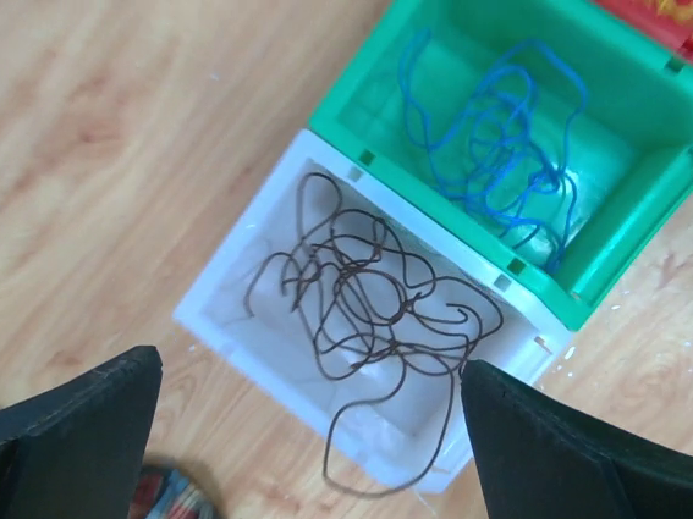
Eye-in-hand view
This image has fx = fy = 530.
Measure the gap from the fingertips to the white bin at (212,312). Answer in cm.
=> 14.8 cm.
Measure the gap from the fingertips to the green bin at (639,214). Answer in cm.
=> 21.9 cm.
